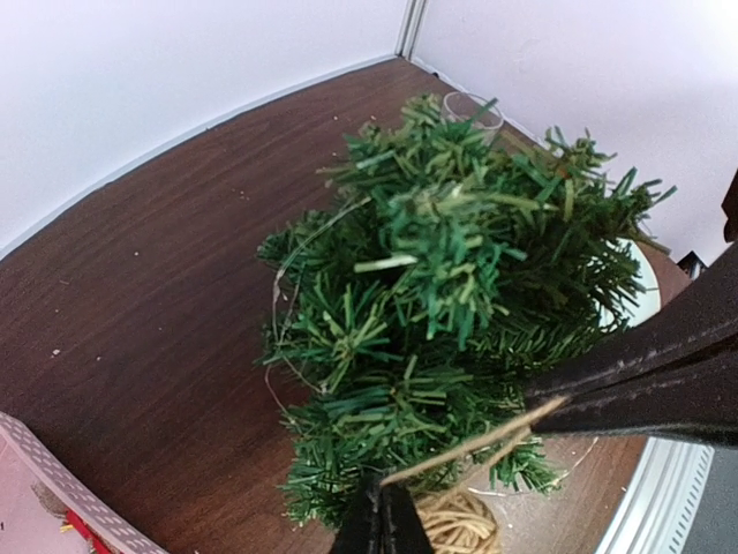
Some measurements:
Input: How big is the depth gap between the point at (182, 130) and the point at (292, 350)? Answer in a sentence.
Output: The point at (182, 130) is 35.0 centimeters farther back.
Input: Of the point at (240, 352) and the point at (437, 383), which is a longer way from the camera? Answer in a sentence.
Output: The point at (240, 352) is further away.
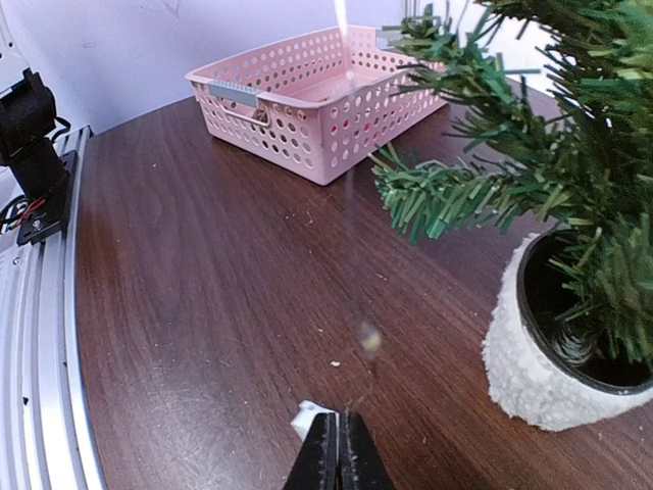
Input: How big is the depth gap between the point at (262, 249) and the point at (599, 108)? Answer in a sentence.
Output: The point at (262, 249) is 17.3 centimeters farther back.
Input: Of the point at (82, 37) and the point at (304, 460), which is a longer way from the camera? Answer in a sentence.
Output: The point at (82, 37) is further away.
